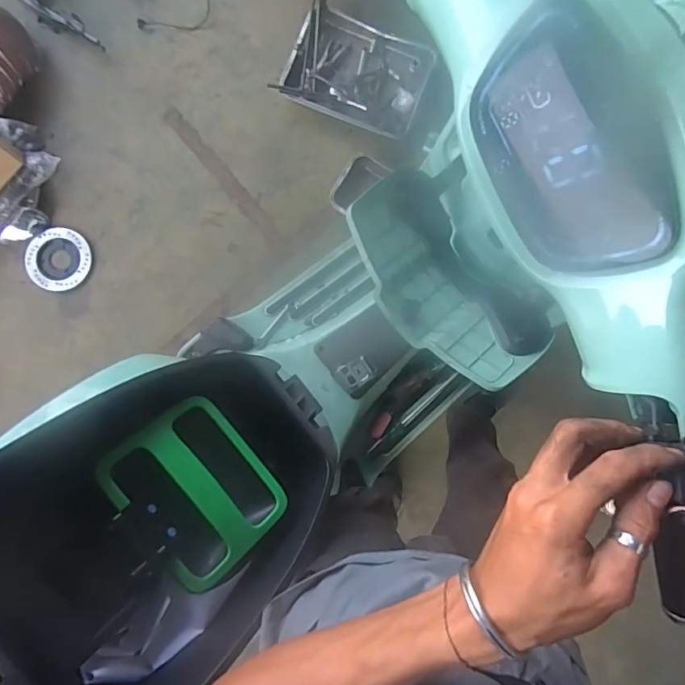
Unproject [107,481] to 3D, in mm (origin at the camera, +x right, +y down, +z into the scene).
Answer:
(-232, 139, 485)

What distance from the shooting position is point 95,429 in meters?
0.484

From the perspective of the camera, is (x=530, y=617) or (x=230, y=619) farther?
(x=230, y=619)

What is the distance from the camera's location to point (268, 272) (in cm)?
137.9

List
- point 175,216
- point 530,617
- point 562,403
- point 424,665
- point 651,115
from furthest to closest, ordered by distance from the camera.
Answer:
1. point 175,216
2. point 562,403
3. point 424,665
4. point 530,617
5. point 651,115

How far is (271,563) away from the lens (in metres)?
0.543

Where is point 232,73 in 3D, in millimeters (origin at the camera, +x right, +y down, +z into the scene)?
(-303, -756, 1357)

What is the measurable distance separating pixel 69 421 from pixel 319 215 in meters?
1.043

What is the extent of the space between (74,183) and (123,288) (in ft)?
1.028

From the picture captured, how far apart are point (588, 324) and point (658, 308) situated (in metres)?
0.040

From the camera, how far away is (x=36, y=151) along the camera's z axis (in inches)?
52.35

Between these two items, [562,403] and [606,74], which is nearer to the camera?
[606,74]

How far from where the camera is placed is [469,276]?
785mm

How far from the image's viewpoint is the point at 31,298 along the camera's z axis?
133.0cm

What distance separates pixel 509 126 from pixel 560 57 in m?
0.040

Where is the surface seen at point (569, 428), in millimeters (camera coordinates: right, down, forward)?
(133, 50, 265)

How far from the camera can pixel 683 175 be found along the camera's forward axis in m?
0.224

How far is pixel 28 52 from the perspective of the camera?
4.356 feet

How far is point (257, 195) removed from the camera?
1357mm

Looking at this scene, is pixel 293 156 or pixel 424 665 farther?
pixel 293 156

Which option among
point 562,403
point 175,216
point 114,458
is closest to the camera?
point 114,458

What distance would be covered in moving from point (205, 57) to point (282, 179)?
1.308ft

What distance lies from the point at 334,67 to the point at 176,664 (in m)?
1.435
